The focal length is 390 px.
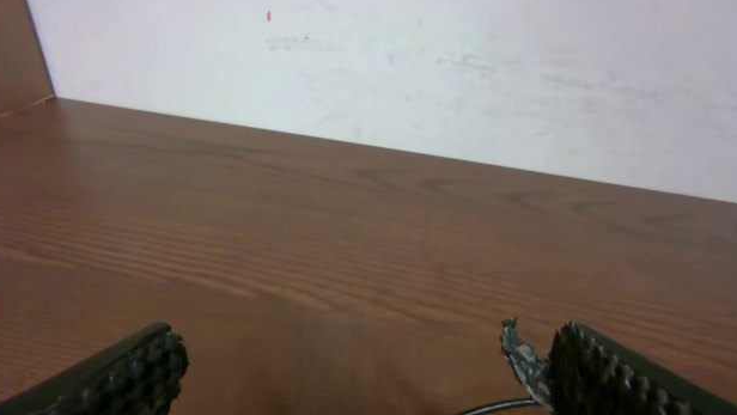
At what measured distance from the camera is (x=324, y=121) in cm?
60.1

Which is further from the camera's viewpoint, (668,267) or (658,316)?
(668,267)

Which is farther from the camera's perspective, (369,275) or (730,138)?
(730,138)

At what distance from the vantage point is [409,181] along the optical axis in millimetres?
531

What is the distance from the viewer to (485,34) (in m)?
0.518

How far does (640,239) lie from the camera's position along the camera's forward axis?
0.473 meters

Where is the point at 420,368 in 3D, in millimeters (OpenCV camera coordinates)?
(38, 117, 281)

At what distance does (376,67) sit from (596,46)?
11.60 inches

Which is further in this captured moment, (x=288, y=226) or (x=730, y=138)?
(x=730, y=138)

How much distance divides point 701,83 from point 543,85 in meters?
0.208

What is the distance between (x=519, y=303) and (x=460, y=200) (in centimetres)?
18.0

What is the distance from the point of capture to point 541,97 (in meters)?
0.550

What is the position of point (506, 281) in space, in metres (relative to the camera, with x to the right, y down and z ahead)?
(0.134, 0.072, 0.375)

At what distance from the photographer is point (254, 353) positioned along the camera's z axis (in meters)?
0.274

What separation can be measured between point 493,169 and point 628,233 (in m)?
0.199

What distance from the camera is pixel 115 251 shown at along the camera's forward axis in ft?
1.121

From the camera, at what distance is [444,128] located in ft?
1.926

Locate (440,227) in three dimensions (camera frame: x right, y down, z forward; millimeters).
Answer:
(82, 23, 441)

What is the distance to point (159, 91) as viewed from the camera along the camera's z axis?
0.602 m

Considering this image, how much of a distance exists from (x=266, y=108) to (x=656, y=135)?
58.1 cm

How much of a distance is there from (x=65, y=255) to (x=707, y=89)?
30.51 inches

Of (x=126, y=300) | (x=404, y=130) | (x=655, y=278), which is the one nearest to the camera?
(x=126, y=300)

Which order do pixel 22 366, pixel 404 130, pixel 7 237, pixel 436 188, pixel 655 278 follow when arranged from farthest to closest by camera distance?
pixel 404 130 > pixel 436 188 > pixel 655 278 > pixel 7 237 > pixel 22 366
